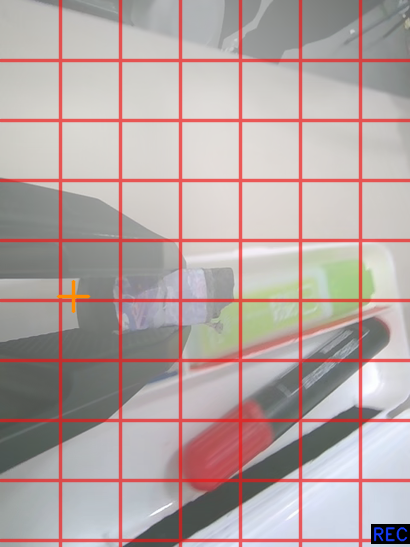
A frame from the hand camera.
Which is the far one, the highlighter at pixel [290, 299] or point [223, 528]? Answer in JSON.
{"estimate": "highlighter at pixel [290, 299]"}

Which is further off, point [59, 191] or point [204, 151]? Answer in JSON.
{"estimate": "point [204, 151]"}

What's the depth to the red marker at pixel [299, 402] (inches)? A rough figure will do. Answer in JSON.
{"estimate_in": 6}

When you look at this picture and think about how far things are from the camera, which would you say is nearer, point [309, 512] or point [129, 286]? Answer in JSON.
{"estimate": "point [129, 286]"}

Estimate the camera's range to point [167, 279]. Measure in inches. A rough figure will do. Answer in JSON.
{"estimate_in": 3}

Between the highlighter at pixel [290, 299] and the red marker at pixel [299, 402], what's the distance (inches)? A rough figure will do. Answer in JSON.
{"estimate_in": 2}

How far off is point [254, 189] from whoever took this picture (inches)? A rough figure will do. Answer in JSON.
{"estimate_in": 7}

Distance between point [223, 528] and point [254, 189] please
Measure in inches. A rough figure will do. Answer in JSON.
{"estimate_in": 6}

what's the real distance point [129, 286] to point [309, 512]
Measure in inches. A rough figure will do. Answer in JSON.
{"estimate_in": 5}

